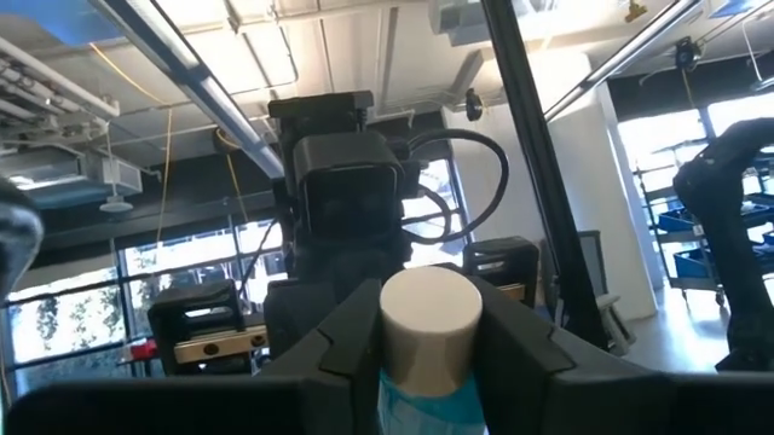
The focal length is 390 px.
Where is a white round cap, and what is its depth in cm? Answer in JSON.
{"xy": [431, 297], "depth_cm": 8.8}
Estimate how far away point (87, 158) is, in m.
3.910
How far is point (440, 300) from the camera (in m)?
0.087
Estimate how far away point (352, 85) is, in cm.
385.9
